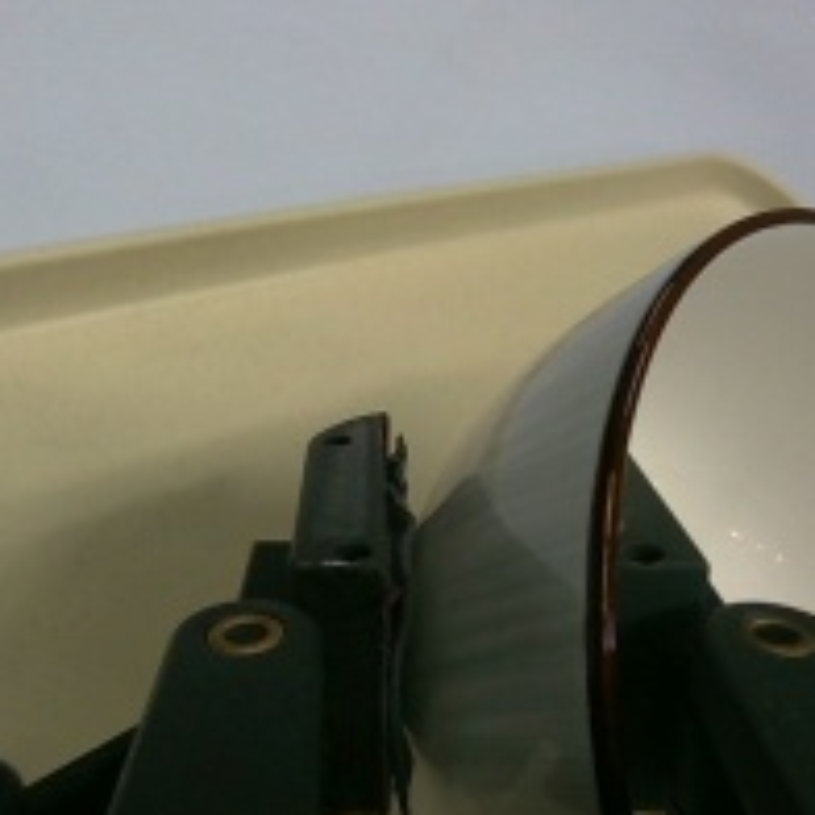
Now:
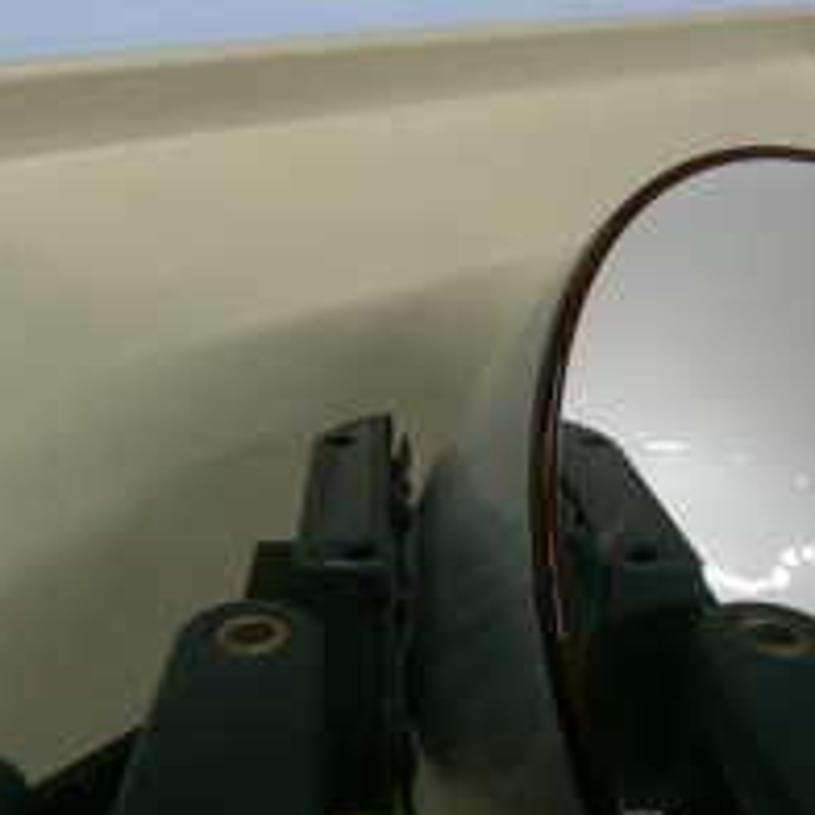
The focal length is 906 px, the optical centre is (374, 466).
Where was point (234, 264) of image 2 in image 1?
[219, 394]
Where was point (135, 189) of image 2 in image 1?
[135, 335]
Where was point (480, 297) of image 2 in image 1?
[428, 414]
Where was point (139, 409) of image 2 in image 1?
[142, 520]
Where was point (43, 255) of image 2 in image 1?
[61, 394]
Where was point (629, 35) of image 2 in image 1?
[553, 183]
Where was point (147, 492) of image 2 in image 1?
[150, 590]
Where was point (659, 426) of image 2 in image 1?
hidden
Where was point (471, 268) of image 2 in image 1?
[420, 389]
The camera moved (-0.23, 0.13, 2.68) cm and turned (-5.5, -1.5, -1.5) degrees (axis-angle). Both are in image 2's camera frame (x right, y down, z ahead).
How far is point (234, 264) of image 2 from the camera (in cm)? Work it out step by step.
Match in image 1: (219, 394)
Lens distortion: small
With the camera's turn undone = (219, 394) rotated by (5.5, 1.5, 1.5) degrees = (245, 302)
Shift in y = 302 - 264 = 38 px
Pixels from centre = 302 - 466 = -164 px
Depth = (focal length · move down - pixels from centre · move ahead) / shift = (906 · 0.13 - (-164) · 2.68) / 38 = (117.78 - (-439.52)) / 38 = 557.3 / 38 = 14.7 cm
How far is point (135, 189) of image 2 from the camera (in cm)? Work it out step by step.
Match in image 1: (135, 335)
Lens distortion: small
With the camera's turn undone = (135, 335) rotated by (5.5, 1.5, 1.5) degrees = (161, 240)
Shift in y = 240 - 189 = 51 px
Pixels from centre = 240 - 466 = -226 px
Depth = (focal length · move down - pixels from centre · move ahead) / shift = (906 · 0.13 - (-226) · 2.68) / 51 = (117.78 - (-605.68)) / 51 = 723.46 / 51 = 14.2 cm
